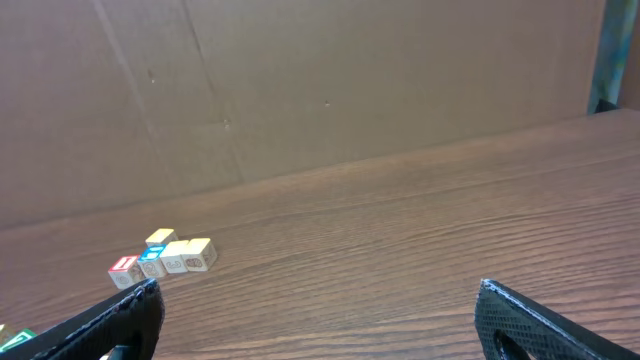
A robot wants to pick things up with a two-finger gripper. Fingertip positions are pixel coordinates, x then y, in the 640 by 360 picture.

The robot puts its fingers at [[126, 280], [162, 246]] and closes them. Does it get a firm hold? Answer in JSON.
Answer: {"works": false, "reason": "too_narrow"}

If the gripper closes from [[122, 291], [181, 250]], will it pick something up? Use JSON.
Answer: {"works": true}

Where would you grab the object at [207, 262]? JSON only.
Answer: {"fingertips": [[147, 280], [181, 239]]}

